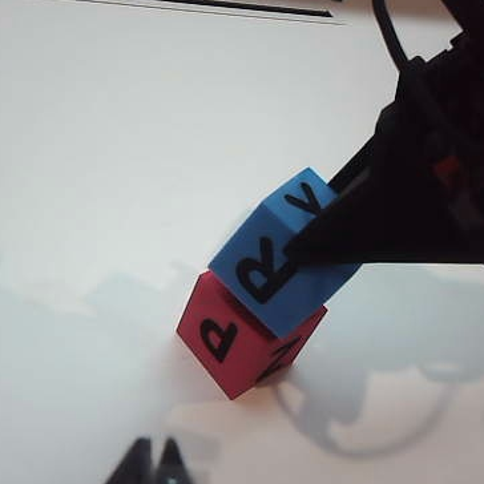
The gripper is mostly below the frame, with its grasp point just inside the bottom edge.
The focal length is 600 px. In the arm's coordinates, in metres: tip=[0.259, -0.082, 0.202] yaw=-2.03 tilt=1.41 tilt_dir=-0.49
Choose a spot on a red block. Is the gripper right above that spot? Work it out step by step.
Red block: pixel (228, 339)
Going straight down, the gripper lands: below the picture
Error right in the picture: about 0.052 m
Error up in the picture: about 0.159 m
Picture right, in the arm's axes = (cos(yaw), sin(yaw)) = (cos(-2.03), sin(-2.03)) = (-0.443, -0.896)
Picture up, in the arm's axes = (-sin(yaw), cos(yaw)) = (0.896, -0.443)
Move = error right * picture right + error up * picture up = 0.052 * (-0.443, -0.896) + 0.159 * (0.896, -0.443) = (0.119, -0.117) m
Goal = tip + move = (0.259, -0.082) + (0.119, -0.117) = (0.378, -0.199) m
Length of the move = sqrt(0.119^2 + (-0.117)^2) = 0.167 m
Lined up (within 0.02 m)? 0.167 >= 0.02, so no
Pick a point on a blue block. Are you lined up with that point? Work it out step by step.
Blue block: pixel (281, 293)
Going straight down, the gripper lands: below the picture
Error right in the picture: about 0.065 m
Error up in the picture: about 0.151 m
Picture right, in the arm's axes = (cos(yaw), sin(yaw)) = (cos(-2.03), sin(-2.03)) = (-0.443, -0.896)
Picture up, in the arm's axes = (-sin(yaw), cos(yaw)) = (0.896, -0.443)
Move = error right * picture right + error up * picture up = 0.065 * (-0.443, -0.896) + 0.151 * (0.896, -0.443) = (0.107, -0.125) m
Goal = tip + move = (0.259, -0.082) + (0.107, -0.125) = (0.366, -0.207) m
Length of the move = sqrt(0.107^2 + (-0.125)^2) = 0.165 m
Lined up (within 0.02 m)? 0.165 >= 0.02, so no
